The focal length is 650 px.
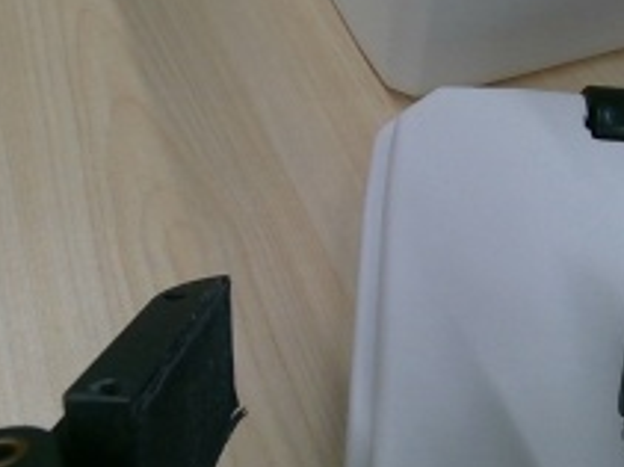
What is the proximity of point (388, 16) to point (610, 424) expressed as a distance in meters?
0.119

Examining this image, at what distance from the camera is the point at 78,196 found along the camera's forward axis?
0.619 feet

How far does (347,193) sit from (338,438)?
7.1 centimetres

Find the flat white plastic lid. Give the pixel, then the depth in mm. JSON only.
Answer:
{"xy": [566, 362], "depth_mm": 131}

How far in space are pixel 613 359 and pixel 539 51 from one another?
0.343 feet

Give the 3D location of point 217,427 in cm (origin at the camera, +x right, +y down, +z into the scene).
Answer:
(-1.4, 2.8, 9.4)

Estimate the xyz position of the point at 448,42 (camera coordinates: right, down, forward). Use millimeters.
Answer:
(38, -53, 180)

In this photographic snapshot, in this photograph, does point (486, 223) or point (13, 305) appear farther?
point (13, 305)

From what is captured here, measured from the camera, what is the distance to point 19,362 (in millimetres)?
163

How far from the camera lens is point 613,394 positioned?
0.128 m

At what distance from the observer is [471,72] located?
7.63 inches

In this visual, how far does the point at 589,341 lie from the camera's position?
13.4 cm

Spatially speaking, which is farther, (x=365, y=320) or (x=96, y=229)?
(x=96, y=229)

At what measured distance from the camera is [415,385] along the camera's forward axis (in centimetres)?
13.0

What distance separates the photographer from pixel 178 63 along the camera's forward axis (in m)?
0.215

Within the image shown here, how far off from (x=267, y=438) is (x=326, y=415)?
1.5 centimetres

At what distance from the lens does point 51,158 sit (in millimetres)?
196
